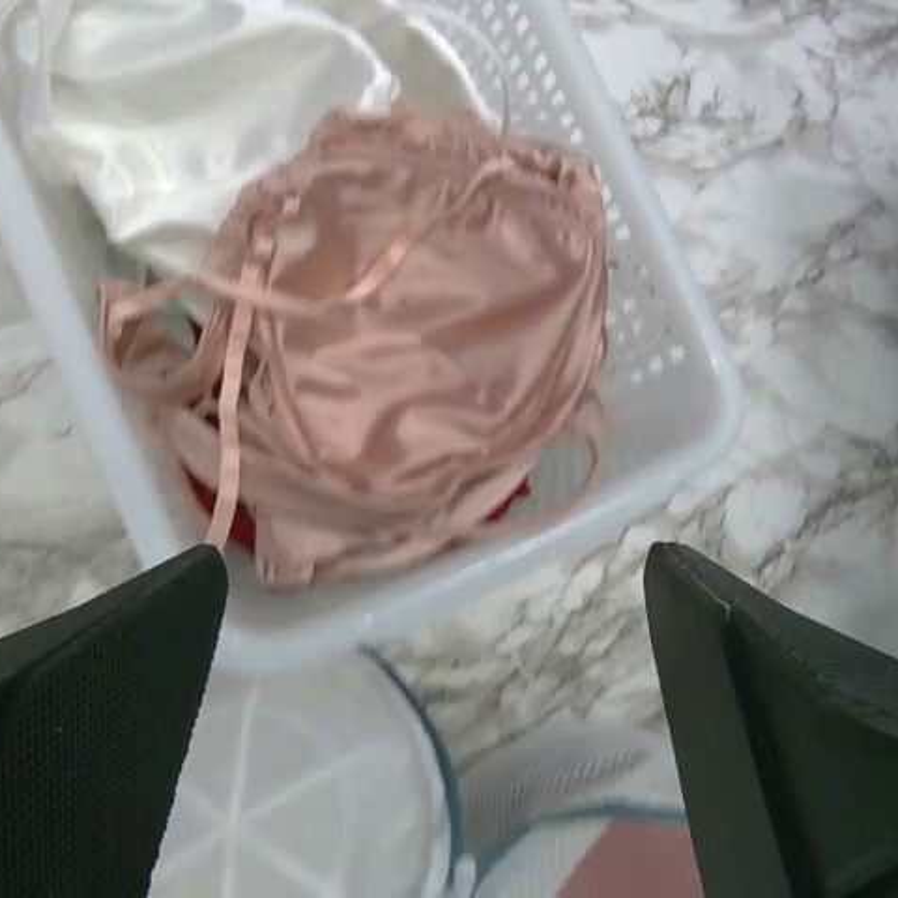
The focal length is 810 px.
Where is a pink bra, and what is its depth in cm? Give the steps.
Position in the image: (391, 365)
Opposite edges: (149, 399), (607, 273)
Size in the image = sqrt((607 - 149)**2 + (399 - 273)**2) = 475 px
True size ~ 17.1 cm
Distance from the camera = focal length * true size / size in the image = 810 * 17.1 / 475 = 29.2 cm
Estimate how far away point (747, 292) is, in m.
0.529
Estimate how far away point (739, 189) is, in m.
0.549
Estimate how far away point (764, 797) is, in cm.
9.3
